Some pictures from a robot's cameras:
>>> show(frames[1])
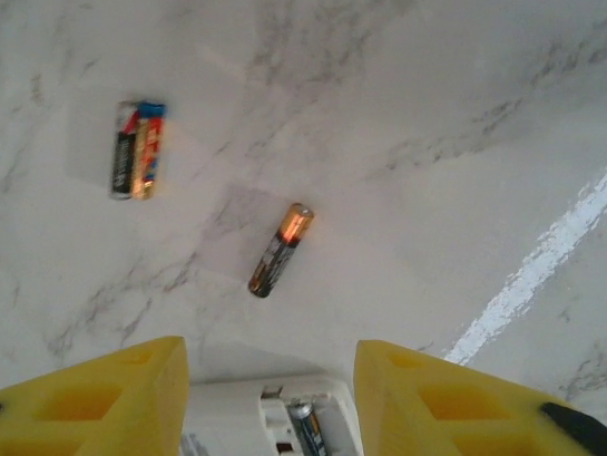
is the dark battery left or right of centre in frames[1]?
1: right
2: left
2
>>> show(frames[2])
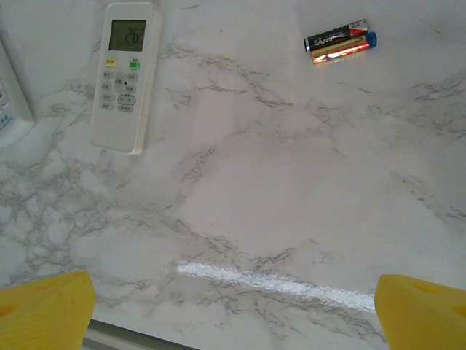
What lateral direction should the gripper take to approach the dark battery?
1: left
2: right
2
